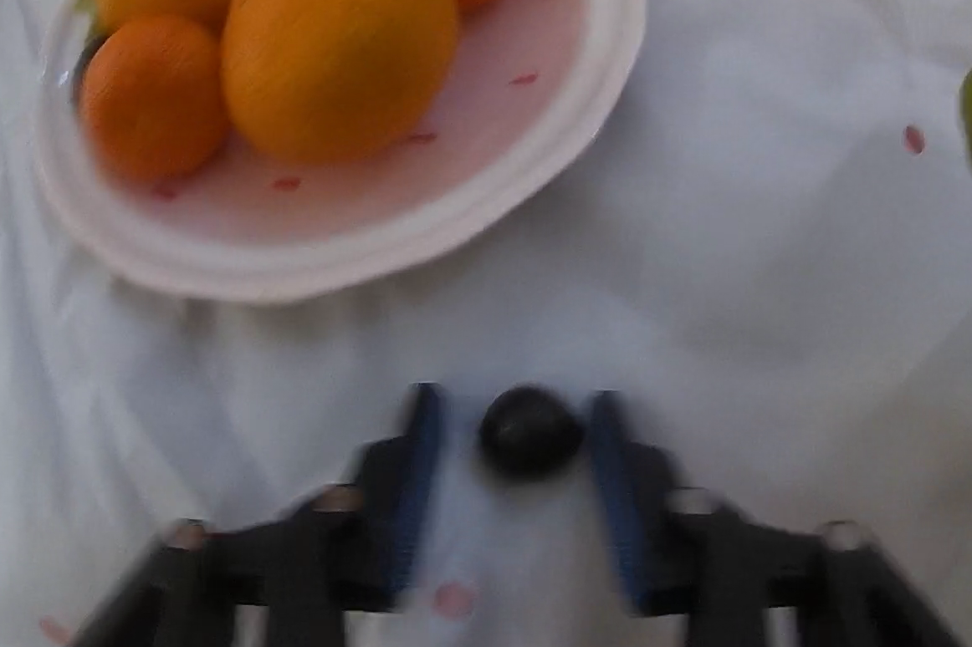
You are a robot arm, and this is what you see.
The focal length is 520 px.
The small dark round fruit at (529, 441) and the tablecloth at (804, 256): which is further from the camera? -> The tablecloth.
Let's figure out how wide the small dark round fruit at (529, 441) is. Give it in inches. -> 0.9in.
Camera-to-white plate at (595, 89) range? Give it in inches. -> 4.7in.
